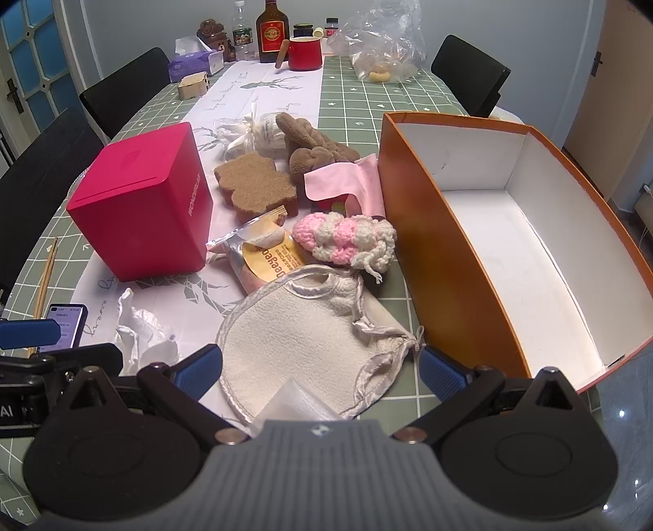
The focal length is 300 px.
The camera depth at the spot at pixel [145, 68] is 0.667 m.
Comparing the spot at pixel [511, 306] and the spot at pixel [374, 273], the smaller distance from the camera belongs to the spot at pixel [374, 273].
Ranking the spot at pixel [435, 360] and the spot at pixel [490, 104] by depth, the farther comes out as the spot at pixel [490, 104].
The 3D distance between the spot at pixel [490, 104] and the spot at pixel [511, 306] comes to 0.532 m.
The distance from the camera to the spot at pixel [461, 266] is 0.185 m.
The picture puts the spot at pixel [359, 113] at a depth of 0.522 m.
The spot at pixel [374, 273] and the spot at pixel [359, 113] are 0.419 m apart.
